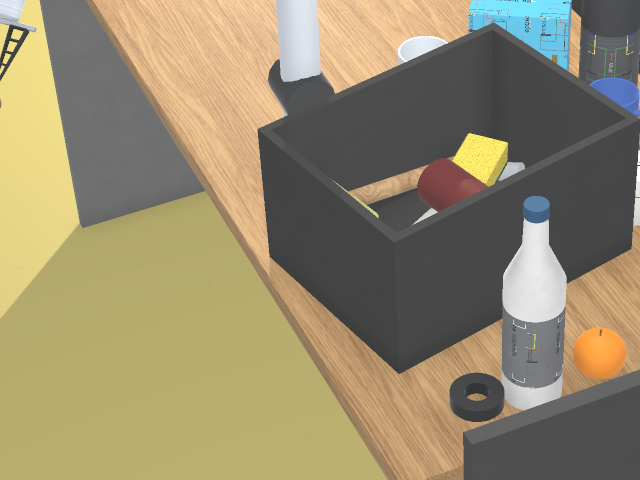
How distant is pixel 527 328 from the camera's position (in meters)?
2.167

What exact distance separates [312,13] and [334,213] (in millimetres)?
352

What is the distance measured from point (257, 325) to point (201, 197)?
438 mm

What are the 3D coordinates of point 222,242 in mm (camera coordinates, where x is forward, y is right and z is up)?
(3766, -203, -5)

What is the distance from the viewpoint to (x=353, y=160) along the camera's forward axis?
249.4 cm

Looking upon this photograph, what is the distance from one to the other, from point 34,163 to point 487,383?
197.2 cm

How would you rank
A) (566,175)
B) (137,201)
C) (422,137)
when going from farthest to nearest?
1. (137,201)
2. (422,137)
3. (566,175)

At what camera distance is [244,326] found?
3.562 m

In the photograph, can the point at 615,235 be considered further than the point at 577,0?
No

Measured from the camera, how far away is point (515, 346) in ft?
7.203

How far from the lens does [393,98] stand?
97.55 inches

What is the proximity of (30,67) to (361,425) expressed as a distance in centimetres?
228.1

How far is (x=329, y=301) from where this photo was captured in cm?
240.7

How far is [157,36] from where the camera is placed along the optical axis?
2.963 m

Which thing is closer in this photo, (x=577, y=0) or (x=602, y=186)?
(x=602, y=186)

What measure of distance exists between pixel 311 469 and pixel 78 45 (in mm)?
971

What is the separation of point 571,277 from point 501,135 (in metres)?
0.285

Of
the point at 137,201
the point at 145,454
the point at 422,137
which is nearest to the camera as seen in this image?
the point at 422,137

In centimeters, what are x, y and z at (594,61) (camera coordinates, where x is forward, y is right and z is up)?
(264.6, 40.2, 26.2)

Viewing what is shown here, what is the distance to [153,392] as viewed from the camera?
3.432 meters

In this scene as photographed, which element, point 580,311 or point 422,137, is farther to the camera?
point 422,137

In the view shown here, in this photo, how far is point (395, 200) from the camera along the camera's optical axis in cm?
258.9

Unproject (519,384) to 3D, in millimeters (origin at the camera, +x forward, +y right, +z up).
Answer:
(2231, 247, -179)
